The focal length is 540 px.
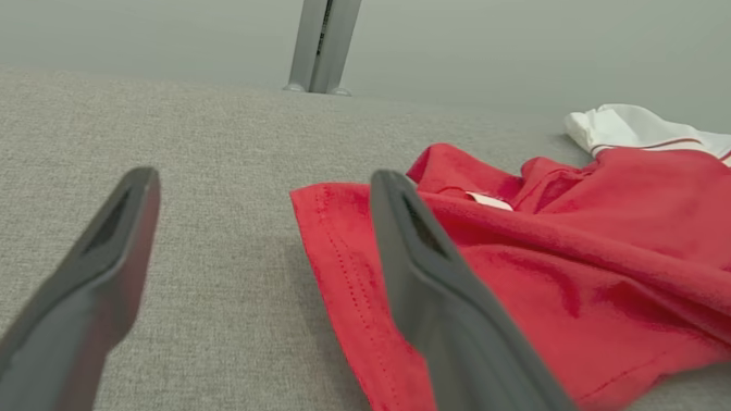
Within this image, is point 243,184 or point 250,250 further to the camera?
point 243,184

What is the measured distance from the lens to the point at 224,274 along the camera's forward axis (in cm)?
24.1

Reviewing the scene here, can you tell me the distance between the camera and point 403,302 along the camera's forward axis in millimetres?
91

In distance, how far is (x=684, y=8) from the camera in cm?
84.4

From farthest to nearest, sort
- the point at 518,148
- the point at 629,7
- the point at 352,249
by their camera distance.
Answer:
the point at 629,7 → the point at 518,148 → the point at 352,249

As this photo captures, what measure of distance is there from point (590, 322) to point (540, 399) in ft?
0.605

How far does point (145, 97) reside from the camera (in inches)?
14.37

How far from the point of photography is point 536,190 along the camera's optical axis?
315 mm

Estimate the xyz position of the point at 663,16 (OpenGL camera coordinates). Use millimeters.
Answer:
(425, 276, -842)

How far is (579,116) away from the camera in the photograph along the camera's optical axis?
46.4 cm

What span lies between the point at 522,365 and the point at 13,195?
260 mm

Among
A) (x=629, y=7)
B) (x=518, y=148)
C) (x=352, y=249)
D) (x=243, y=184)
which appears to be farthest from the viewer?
(x=629, y=7)

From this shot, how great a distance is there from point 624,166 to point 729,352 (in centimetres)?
12.2

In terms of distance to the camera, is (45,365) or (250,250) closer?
(45,365)

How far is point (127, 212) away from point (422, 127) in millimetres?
359

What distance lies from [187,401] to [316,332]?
62 millimetres

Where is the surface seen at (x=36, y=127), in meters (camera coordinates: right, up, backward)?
(-0.203, 0.047, -0.293)

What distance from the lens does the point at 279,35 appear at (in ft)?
2.293

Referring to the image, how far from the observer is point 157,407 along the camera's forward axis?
0.186m

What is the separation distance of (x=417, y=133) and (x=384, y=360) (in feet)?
0.789

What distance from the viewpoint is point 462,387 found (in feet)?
0.244

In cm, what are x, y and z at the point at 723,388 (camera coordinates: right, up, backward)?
(15.7, -8.1, -27.6)

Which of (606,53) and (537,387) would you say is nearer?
(537,387)
